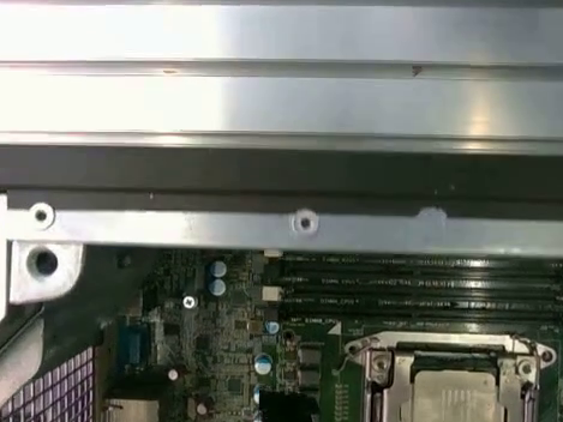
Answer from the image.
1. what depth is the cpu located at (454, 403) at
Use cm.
22.8
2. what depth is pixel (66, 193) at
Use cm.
8.9
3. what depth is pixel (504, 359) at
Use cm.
23.1
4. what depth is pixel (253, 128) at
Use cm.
26.4
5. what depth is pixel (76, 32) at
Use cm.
26.3
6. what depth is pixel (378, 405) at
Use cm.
23.1
